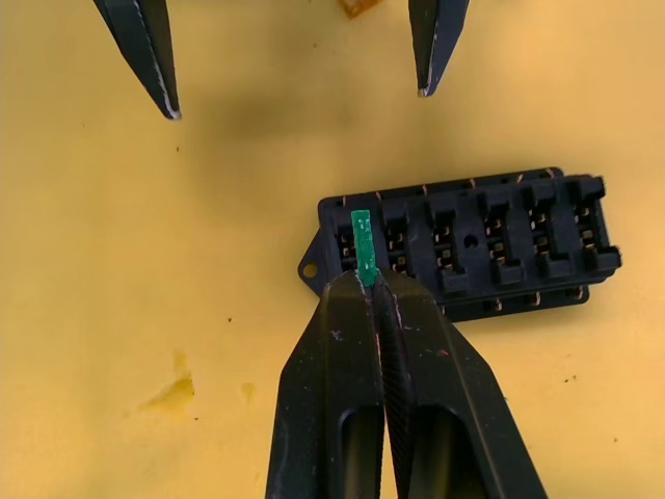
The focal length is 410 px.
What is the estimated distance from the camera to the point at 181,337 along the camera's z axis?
5.75 inches

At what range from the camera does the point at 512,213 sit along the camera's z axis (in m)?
0.13

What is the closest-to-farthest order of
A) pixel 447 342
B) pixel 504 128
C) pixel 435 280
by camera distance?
1. pixel 447 342
2. pixel 435 280
3. pixel 504 128

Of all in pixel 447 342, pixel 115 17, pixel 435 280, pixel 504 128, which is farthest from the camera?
pixel 504 128

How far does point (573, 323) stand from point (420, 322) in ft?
0.34

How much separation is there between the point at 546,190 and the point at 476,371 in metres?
0.09

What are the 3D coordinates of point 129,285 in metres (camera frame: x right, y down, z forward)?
(-0.077, 0.014, 0.149)

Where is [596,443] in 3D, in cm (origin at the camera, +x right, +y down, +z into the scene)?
(9.2, 6.8, 13.9)

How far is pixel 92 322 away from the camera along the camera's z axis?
0.479ft

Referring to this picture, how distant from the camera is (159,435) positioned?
14.1 centimetres

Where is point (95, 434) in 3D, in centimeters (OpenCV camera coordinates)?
(-8.6, 6.6, 14.1)

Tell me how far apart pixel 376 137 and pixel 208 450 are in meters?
0.13

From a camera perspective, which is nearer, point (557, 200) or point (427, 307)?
point (427, 307)

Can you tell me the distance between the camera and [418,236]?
131mm

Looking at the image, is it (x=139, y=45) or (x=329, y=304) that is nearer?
(x=329, y=304)

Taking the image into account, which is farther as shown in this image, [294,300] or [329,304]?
[294,300]

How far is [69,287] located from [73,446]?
57mm

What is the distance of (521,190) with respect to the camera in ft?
0.43

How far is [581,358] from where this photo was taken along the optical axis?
0.464 feet

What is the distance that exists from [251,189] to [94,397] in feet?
0.31

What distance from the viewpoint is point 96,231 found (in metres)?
0.15

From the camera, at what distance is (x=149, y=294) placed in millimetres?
149

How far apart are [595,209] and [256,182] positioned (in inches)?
4.65
